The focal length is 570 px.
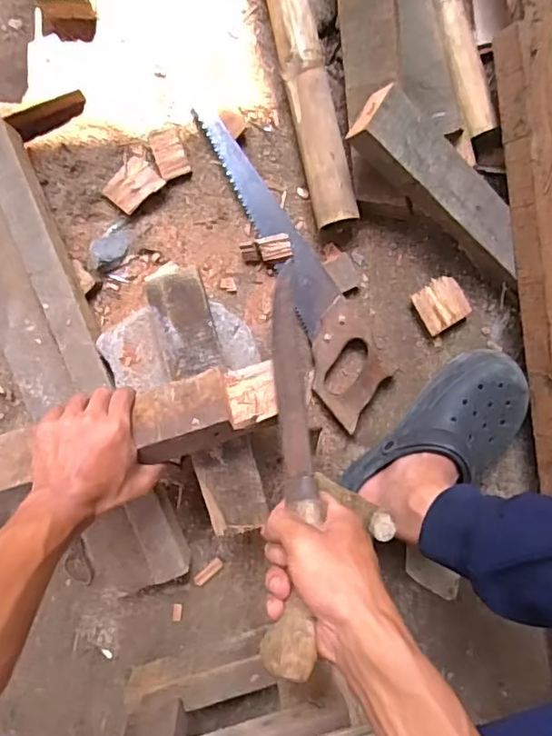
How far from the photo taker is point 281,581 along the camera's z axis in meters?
0.394

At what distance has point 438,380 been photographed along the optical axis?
2.210 feet

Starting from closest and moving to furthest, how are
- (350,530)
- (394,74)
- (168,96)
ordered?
(350,530) → (394,74) → (168,96)

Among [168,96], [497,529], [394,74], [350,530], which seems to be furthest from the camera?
[168,96]

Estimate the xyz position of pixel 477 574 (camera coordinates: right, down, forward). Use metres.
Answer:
(0.181, 0.186, 0.509)

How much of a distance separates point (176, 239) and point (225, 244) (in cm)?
6.1

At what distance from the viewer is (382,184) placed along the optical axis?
0.635 m

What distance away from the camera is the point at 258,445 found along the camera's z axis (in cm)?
59.7

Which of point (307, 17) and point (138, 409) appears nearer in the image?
point (138, 409)

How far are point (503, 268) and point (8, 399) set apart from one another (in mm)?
598

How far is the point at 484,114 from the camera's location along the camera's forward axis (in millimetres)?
648

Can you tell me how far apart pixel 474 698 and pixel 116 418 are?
600 millimetres

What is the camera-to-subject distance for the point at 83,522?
1.538 feet

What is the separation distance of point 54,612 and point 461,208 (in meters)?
0.676

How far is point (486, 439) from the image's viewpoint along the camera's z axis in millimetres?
649

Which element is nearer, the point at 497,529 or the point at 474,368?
the point at 497,529

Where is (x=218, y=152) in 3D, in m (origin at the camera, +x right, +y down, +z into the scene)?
(-0.068, -0.255, 0.668)

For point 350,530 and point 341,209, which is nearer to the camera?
point 350,530

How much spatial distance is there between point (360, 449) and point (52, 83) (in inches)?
21.67

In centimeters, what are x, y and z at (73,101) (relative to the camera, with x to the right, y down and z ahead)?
(-22.8, -29.9, 63.5)

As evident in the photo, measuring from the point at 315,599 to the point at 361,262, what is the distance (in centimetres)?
43.7

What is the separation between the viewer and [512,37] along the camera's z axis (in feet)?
1.958

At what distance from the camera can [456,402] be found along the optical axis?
25.35 inches
